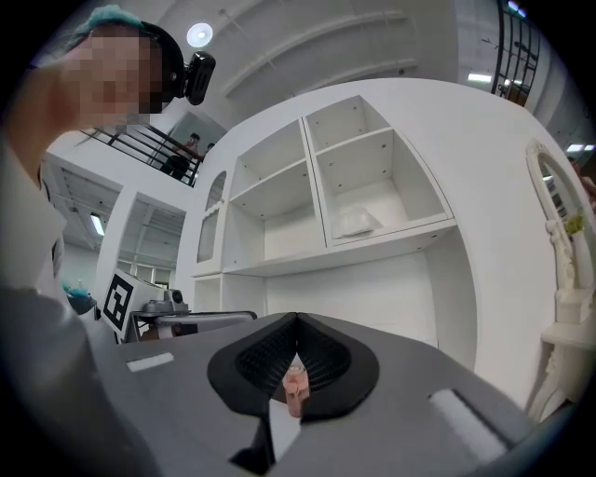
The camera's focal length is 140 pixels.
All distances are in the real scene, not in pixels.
Pixel (401, 143) and pixel (260, 117): distance? Answer: 192.9 centimeters
distance camera pixel (402, 231) Answer: 24.5 centimeters
Report the depth value at pixel (260, 117). Answer: 147.4 centimeters
